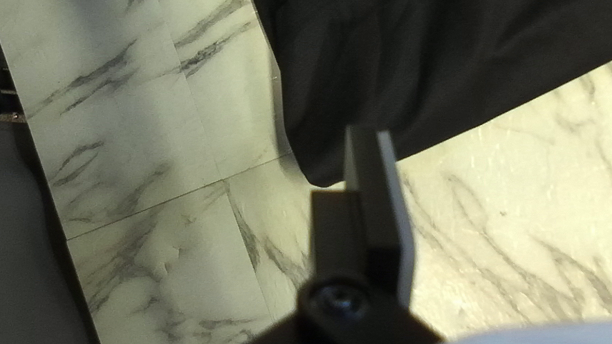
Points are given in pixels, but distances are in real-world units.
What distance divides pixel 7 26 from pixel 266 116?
256mm

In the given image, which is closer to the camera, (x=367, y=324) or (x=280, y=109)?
(x=367, y=324)

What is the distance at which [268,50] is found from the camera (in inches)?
23.30

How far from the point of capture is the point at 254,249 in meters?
0.60

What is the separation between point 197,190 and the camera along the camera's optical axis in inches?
24.14

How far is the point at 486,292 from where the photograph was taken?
554mm

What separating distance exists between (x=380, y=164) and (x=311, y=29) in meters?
0.44

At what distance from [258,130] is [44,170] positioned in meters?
0.20

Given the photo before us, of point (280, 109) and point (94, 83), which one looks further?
point (94, 83)

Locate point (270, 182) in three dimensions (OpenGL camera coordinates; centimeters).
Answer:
(-2.9, -0.8, -59.6)

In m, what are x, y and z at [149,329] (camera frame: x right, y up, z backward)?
(-0.133, -0.133, -0.629)

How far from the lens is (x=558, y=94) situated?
21.06 inches

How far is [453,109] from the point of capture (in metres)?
0.53

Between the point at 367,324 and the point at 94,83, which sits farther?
the point at 94,83

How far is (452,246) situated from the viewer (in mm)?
559

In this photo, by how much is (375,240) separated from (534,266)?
465 mm

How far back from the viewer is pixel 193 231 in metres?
0.61

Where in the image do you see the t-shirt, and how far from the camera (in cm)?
(475, 7), 52.4 cm
